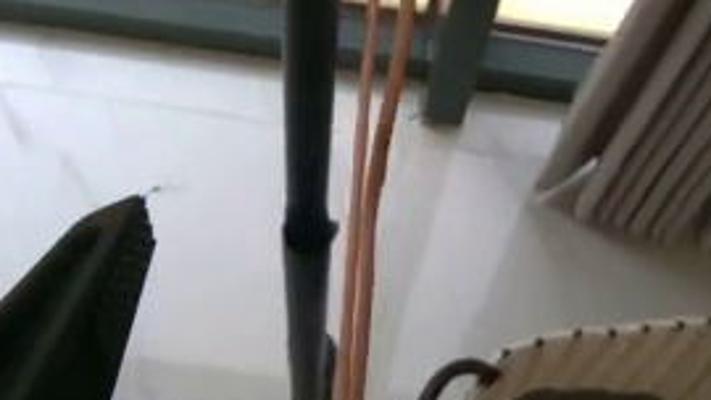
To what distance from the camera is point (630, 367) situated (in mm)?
799

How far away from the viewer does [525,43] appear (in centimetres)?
124.7

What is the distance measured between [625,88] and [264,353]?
0.543 meters

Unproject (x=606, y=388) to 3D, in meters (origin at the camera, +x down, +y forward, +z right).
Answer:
(0.192, 0.845, 0.258)

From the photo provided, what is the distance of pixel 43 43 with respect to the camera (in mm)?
1184

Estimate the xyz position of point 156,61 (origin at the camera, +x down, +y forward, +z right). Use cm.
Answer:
(-18.8, 118.6, -26.8)

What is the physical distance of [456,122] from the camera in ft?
3.940

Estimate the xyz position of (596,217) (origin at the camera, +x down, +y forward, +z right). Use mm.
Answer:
(24, 1203, 348)

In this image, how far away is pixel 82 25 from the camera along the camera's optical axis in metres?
1.202

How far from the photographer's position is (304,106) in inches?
15.49

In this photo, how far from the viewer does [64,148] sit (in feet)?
3.634

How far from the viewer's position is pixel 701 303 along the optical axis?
117.0 centimetres

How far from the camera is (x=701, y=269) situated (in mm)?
1188
